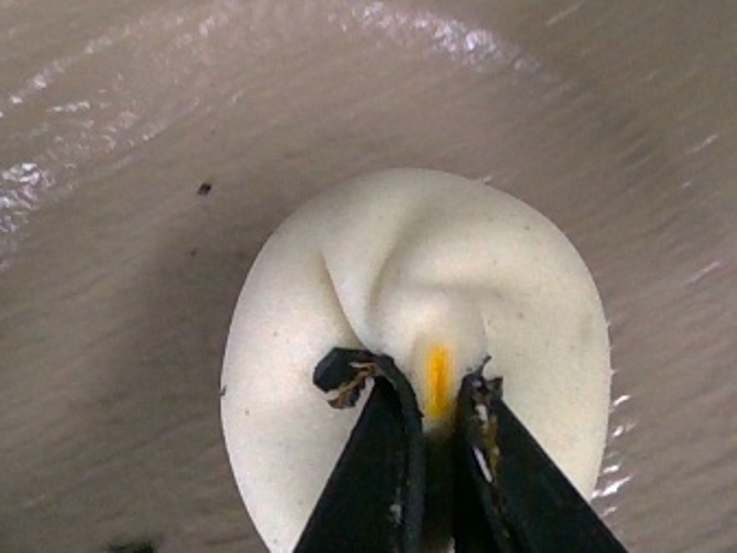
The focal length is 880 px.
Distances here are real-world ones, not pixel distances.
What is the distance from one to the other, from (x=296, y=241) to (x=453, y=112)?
2.91 inches

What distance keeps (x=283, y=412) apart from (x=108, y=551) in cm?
7.0

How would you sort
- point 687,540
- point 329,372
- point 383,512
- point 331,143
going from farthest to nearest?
1. point 331,143
2. point 687,540
3. point 329,372
4. point 383,512

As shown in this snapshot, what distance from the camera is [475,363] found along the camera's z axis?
95mm

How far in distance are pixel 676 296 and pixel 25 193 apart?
122mm

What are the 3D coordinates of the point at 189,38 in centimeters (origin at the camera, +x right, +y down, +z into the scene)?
(-3.5, -4.7, 16.8)

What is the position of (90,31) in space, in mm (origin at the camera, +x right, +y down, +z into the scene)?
(-54, -47, 164)

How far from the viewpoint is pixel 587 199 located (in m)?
0.16

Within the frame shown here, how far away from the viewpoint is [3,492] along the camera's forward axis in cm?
15.3

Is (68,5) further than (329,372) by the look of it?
Yes

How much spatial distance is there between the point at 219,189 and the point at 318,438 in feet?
0.27

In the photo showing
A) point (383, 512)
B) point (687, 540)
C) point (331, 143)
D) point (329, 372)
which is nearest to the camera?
point (383, 512)

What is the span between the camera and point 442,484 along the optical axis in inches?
3.59

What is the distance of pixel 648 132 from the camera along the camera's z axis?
0.16 metres

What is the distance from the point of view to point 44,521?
152 mm

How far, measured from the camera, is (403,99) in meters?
0.17

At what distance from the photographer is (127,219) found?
16.7 cm

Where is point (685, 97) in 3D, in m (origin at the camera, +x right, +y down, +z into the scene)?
(0.057, -0.032, 0.157)

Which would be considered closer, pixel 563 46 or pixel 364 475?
pixel 364 475

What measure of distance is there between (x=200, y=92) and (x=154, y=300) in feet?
0.14

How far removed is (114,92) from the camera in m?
0.17

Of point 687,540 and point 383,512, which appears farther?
point 687,540
